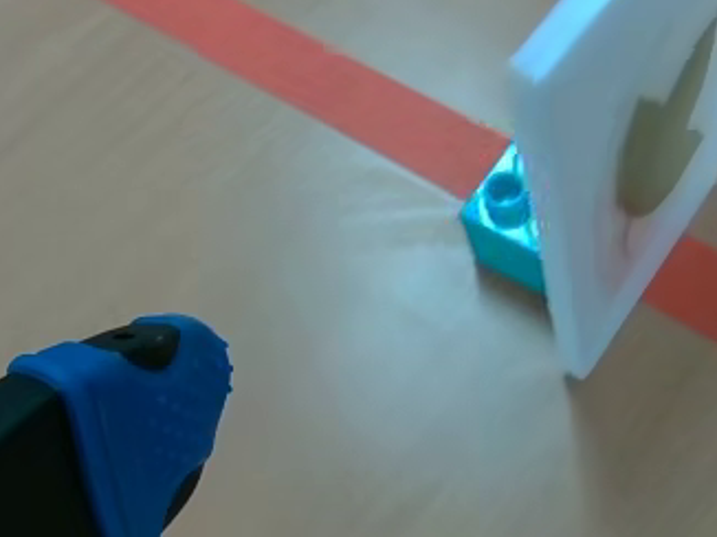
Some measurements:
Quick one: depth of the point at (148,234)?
Around 0.21 m
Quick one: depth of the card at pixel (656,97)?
Around 0.12 m
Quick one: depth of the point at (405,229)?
Around 0.19 m
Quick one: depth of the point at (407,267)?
Around 0.19 m
